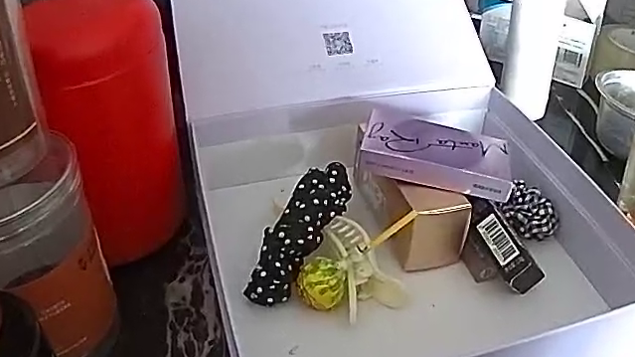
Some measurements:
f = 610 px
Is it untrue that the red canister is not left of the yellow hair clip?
Yes
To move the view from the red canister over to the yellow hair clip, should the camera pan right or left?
Right
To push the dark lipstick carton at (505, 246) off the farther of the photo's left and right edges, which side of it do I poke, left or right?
Right
